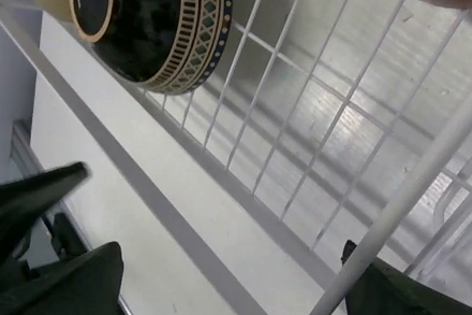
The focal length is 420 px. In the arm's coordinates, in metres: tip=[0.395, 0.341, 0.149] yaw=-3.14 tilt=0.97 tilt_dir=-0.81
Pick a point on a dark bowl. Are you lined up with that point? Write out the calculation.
Dark bowl: at (149, 4)
Spot straight below the gripper: (404, 196)
Gap right in the image: about -0.106 m
Gap up in the image: about 0.103 m
Image right, in the arm's axes = (cos(yaw), sin(yaw)) = (cos(-3.14), sin(-3.14)) = (-1.000, -0.002)
Image up, in the arm's axes = (-sin(yaw), cos(yaw)) = (0.002, -1.000)
Move = gap right * image right + gap up * image up = -0.106 * (-1.000, -0.002) + 0.103 * (0.002, -1.000) = (0.106, -0.103) m
Target = tip + move = (0.395, 0.341) + (0.106, -0.103) = (0.501, 0.238) m
Distance to move = sqrt(0.106^2 + (-0.103)^2) = 0.148 m
Lined up (within 0.02 m)? 0.148 >= 0.02, so no
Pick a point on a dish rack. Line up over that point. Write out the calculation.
Dish rack: at (393, 123)
Spot straight below the gripper: (404, 196)
Gap right in the image: about -0.007 m
Gap up in the image: about 0.041 m
Image right, in the arm's axes = (cos(yaw), sin(yaw)) = (cos(-3.14), sin(-3.14)) = (-1.000, -0.002)
Image up, in the arm's axes = (-sin(yaw), cos(yaw)) = (0.002, -1.000)
Move = gap right * image right + gap up * image up = -0.007 * (-1.000, -0.002) + 0.041 * (0.002, -1.000) = (0.007, -0.041) m
Target = tip + move = (0.395, 0.341) + (0.007, -0.041) = (0.402, 0.300) m
Distance to move = sqrt(0.007^2 + (-0.041)^2) = 0.042 m
Already lined up (within 0.02 m)? 0.042 >= 0.02, so no
